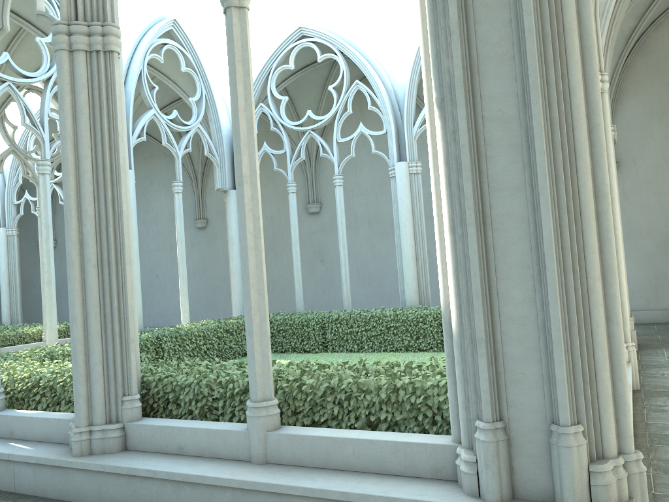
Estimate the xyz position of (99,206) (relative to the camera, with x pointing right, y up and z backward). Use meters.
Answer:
(-2.04, 0.38, -5.04)

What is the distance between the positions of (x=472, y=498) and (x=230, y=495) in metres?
1.71

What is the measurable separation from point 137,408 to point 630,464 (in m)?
3.77

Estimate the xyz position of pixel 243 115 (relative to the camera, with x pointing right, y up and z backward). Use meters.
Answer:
(-0.70, 1.04, -4.44)

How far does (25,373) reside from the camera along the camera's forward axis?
641 centimetres

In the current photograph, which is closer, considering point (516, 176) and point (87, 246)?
point (516, 176)

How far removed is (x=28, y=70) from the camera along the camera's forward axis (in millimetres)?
13745

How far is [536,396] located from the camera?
10.7 feet

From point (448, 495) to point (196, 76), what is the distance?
40.6 feet

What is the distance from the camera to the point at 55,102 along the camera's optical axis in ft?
51.5

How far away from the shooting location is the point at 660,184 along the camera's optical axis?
14.2 meters

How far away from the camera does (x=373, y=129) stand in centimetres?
1770

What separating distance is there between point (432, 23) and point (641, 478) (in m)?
2.94

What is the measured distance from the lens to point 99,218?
5039mm

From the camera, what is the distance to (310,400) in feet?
15.6

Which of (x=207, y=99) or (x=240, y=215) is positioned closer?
(x=240, y=215)

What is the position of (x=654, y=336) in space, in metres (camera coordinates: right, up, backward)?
(6.52, -1.75, -11.82)

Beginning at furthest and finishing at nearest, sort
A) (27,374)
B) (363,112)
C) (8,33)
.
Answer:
(363,112) → (8,33) → (27,374)

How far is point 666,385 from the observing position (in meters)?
7.38

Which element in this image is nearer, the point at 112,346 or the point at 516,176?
the point at 516,176

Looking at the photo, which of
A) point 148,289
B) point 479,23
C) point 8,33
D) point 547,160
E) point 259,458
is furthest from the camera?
point 148,289

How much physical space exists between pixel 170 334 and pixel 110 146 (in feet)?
20.9

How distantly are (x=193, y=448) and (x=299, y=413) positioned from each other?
0.88 meters
